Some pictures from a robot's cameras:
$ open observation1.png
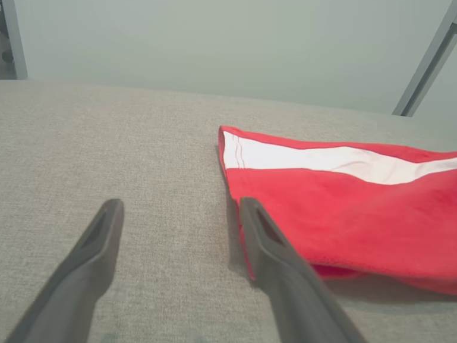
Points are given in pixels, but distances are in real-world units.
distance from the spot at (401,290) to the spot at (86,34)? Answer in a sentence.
That's roughly 0.650 metres.

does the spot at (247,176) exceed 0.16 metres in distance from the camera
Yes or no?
yes

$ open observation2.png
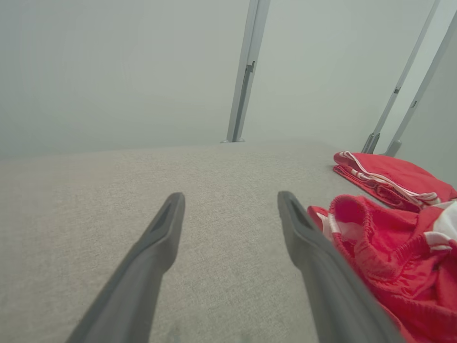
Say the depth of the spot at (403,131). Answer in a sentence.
The camera is 1.118 metres from the spot at (403,131).

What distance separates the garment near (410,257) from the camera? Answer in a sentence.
The depth is 0.195 metres.

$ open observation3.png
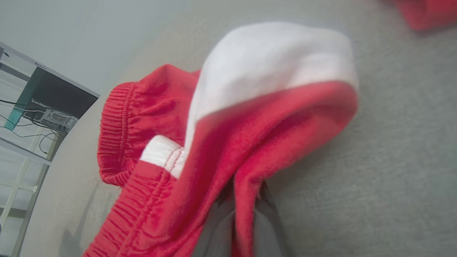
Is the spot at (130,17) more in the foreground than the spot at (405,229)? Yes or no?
no

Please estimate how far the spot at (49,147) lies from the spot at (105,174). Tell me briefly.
Just about 1.675 metres.

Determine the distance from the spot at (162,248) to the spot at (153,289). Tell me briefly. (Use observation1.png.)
Roughly 0.028 metres.

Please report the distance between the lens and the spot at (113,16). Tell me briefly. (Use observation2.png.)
About 0.466 metres from the camera.

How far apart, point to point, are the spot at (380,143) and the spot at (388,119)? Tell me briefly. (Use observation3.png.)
Close to 0.013 metres.

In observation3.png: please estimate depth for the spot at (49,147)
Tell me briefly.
About 1.408 metres from the camera.

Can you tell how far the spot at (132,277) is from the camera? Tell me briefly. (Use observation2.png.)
Maybe 0.065 metres.

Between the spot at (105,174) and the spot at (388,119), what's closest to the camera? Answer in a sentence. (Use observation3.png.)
The spot at (388,119) sits closer.

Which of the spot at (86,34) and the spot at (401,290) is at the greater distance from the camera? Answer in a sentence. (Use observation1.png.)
The spot at (86,34), it's more distant.

